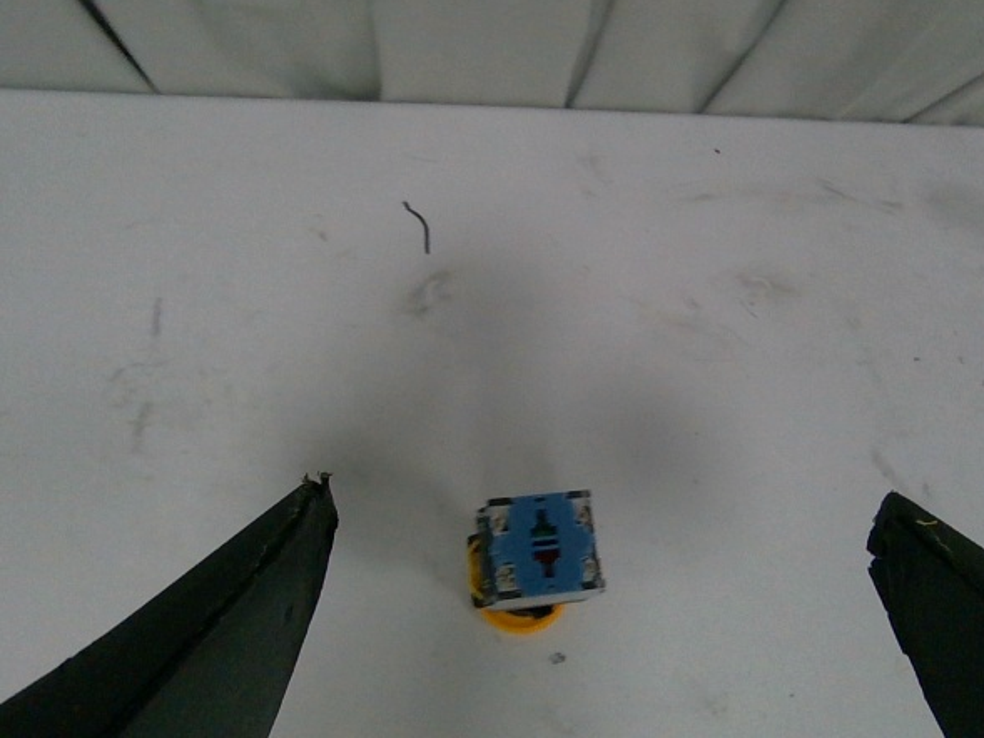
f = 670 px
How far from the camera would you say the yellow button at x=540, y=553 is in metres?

0.193 meters

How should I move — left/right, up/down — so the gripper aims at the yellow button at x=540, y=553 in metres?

Left: 0.008 meters; down: 0.079 meters

